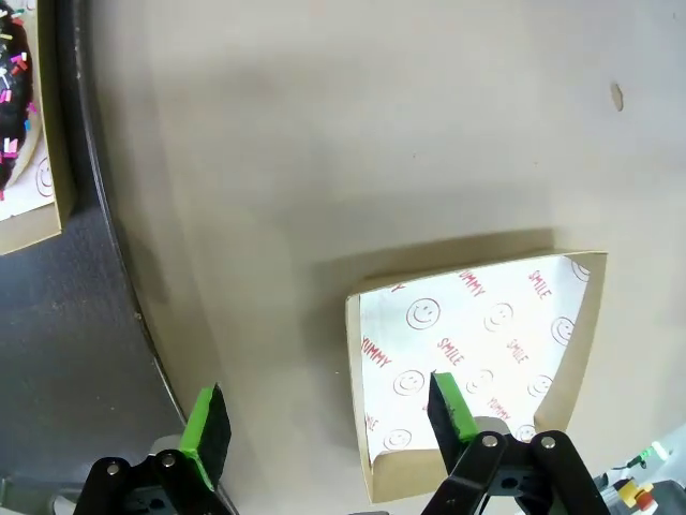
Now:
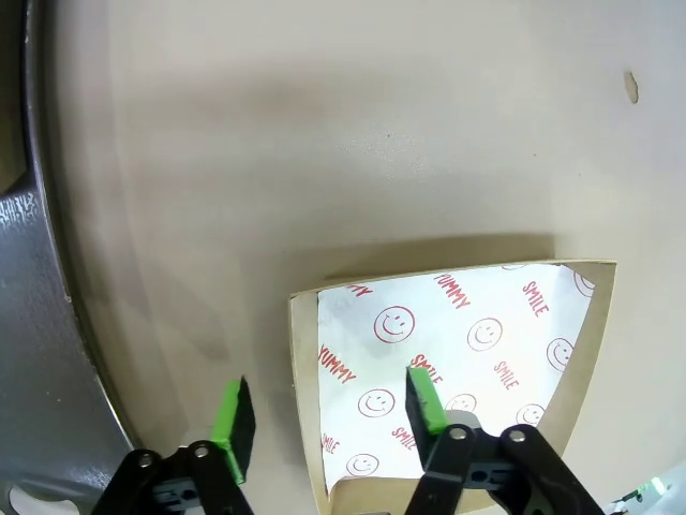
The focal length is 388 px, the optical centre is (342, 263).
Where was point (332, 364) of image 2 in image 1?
[372, 351]
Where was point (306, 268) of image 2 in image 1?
[348, 270]
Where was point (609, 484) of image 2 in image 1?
[614, 449]
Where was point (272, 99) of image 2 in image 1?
[316, 127]
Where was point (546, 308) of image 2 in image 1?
[549, 292]
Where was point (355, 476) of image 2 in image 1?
[391, 451]
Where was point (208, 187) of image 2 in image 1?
[261, 205]
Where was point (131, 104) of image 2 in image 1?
[184, 133]
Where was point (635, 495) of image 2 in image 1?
[638, 461]
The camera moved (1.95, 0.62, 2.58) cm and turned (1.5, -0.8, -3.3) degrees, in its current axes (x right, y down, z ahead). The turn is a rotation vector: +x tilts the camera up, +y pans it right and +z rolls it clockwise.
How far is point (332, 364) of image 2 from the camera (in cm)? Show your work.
Match in image 1: (372, 351)
Lens distortion: small
Without the rotation = (372, 351) rotated by (-1.5, 0.8, 3.3) degrees = (372, 364)
Disparity in x = 372 - 332 = 40 px
Pixels from centre = 372 - 342 = 30 px
Depth = (focal length * move right - pixels from centre * move ahead) / disparity = (388 * 1.95 - 30 * 2.58) / 40 = (756.6 - 77.4) / 40 = 679.2 / 40 = 17.0 cm
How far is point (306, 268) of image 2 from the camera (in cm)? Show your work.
Match in image 1: (348, 270)
Lens distortion: small
Without the rotation = (348, 270) rotated by (-1.5, 0.8, 3.3) degrees = (353, 281)
Disparity in x = 353 - 306 = 47 px
Pixels from centre = 353 - 342 = 11 px
Depth = (focal length * move right - pixels from centre * move ahead) / disparity = (388 * 1.95 - 11 * 2.58) / 47 = (756.6 - 28.38) / 47 = 728.22 / 47 = 15.5 cm
